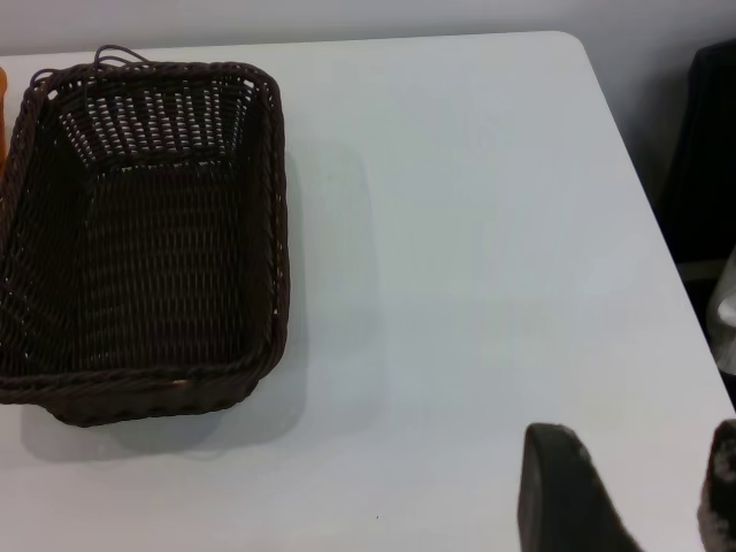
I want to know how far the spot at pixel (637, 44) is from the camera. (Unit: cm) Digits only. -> 83.2
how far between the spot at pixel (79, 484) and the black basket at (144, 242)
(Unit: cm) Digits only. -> 20.4
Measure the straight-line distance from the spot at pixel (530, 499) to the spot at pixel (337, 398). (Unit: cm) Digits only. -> 39.9
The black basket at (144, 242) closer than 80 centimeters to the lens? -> yes
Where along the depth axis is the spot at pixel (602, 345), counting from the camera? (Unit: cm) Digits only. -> 53.5
